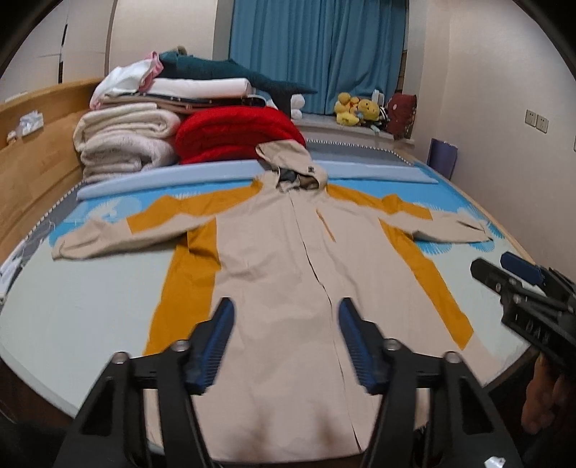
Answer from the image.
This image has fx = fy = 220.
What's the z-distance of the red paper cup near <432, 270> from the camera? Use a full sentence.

I can't tell, because I don't see any red paper cup.

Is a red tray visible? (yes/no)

no

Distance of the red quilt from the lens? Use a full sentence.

The camera is separated from the red quilt by 783 mm.

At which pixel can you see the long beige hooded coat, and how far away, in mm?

<284, 273>, 408 mm

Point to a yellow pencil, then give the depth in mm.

The camera can't see the yellow pencil from here.

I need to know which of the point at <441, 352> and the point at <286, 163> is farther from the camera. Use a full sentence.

Of the point at <441, 352> and the point at <286, 163>, the camera is farther from the point at <286, 163>.

